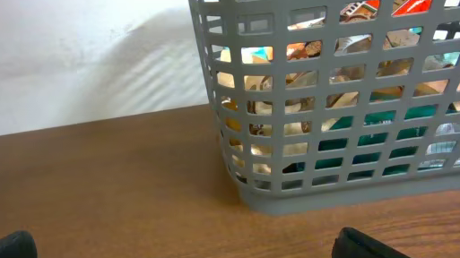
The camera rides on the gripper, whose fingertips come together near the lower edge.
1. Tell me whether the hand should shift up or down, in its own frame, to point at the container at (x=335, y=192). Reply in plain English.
In the tool frame, pointing straight at the container at (x=335, y=192) requires the gripper to move down.
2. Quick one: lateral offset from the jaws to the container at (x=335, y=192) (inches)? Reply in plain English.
The side offset from the fingertips to the container at (x=335, y=192) works out to 6.1 inches right.
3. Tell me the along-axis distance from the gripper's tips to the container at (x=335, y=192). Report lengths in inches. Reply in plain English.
Along the gripper's pointing direction, the container at (x=335, y=192) lies ahead of the fingertips by 7.4 inches.
